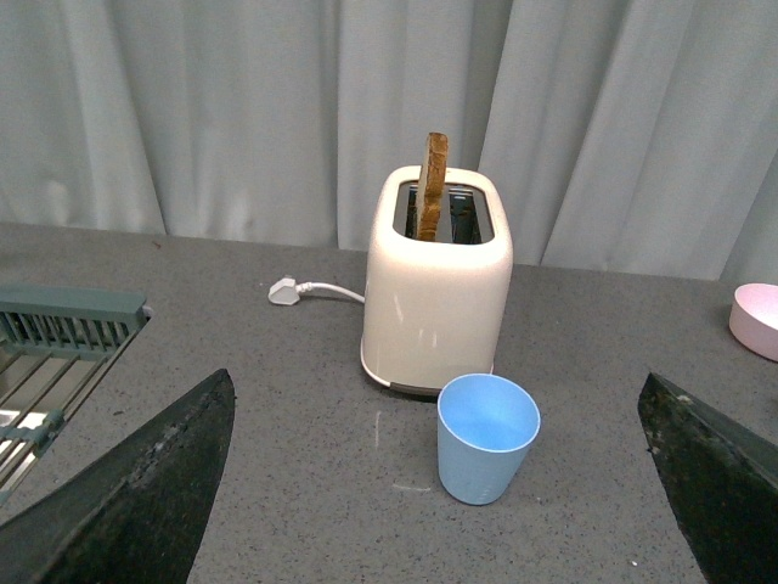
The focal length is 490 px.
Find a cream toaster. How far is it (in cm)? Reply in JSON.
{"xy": [438, 285], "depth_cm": 40.8}
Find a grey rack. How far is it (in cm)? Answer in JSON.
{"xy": [61, 323], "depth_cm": 59.5}
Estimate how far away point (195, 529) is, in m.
0.085
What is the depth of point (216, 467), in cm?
9.1
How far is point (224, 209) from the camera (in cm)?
73.9
